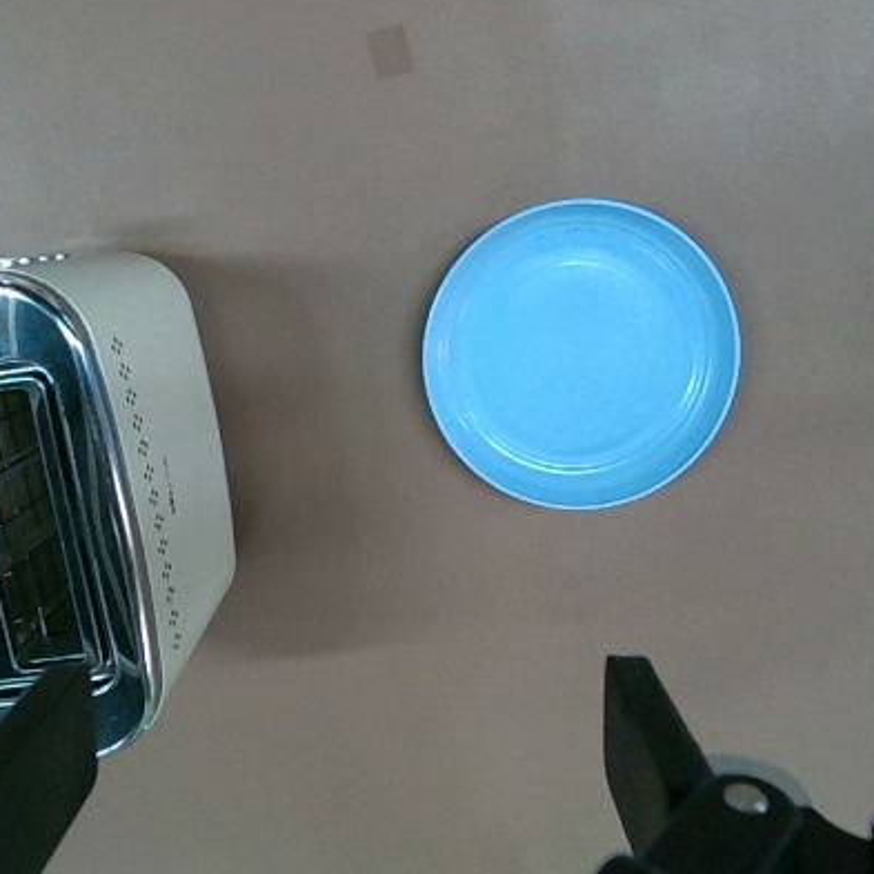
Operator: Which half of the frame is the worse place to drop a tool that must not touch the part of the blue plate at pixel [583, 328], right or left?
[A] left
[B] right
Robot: B
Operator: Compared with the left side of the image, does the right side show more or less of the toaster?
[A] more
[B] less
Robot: B
